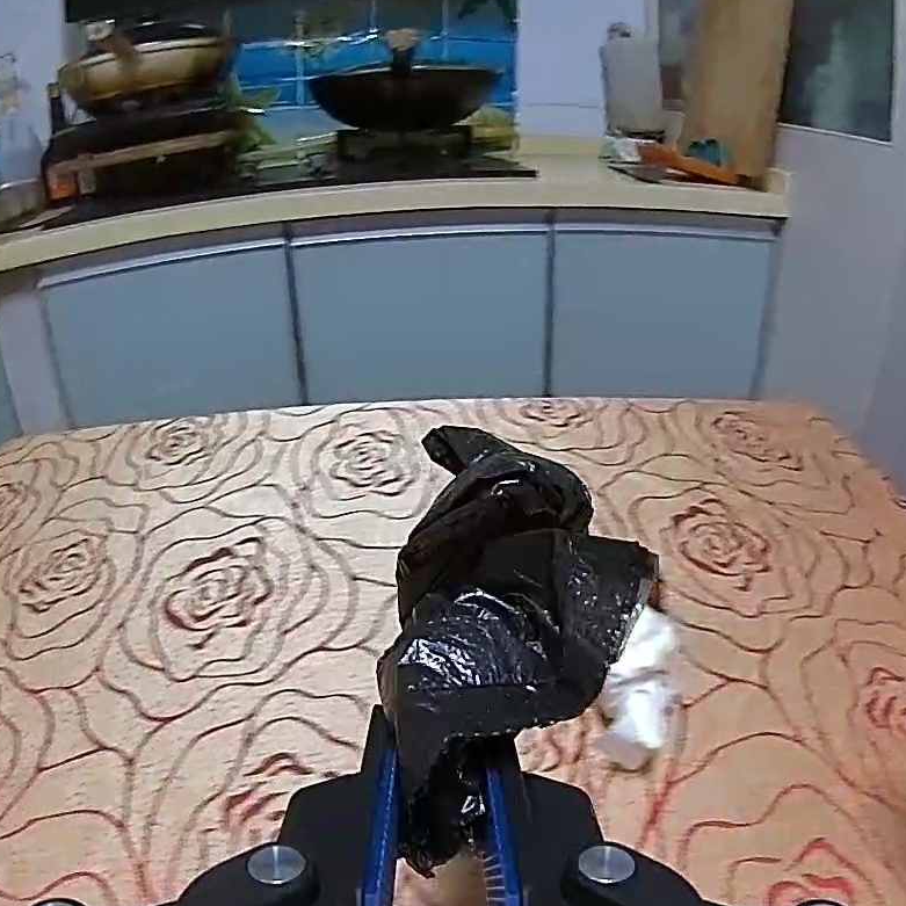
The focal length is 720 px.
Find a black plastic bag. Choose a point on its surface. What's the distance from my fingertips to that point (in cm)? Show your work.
Where the fingertips would meet: pixel (427, 742), depth: about 13.1 cm
Black plastic bag: pixel (517, 608), depth: about 10.7 cm
Ahead = object depth - fingertip depth = 10.7 - 13.1 = -2.4 cm
Right of the fingertips: about 1.4 cm
Down from the fingertips: about -2.7 cm
Distance = sqrt(ahead^2 + right^2 + down^2) = sqrt((-2.4)^2 + 1.4^2 + (-2.7)^2) = 3.9 cm
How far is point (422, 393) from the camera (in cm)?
103.3
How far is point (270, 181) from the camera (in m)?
0.928
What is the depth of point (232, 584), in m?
0.345
